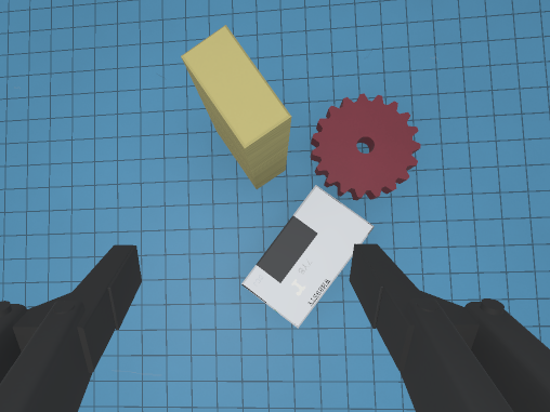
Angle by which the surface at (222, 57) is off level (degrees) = 0
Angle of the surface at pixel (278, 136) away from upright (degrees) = 0
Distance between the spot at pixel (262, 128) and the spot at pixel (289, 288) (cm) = 8.2
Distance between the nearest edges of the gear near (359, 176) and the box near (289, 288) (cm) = 0.4
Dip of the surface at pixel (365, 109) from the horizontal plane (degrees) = 0
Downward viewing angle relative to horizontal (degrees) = 82
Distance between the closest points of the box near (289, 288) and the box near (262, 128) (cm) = 1.7
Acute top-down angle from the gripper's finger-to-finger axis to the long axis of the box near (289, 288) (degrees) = 53
